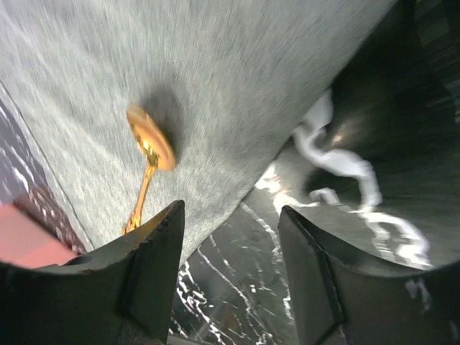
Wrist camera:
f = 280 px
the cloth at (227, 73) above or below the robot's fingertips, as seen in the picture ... above
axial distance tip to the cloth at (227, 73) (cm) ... 5.1
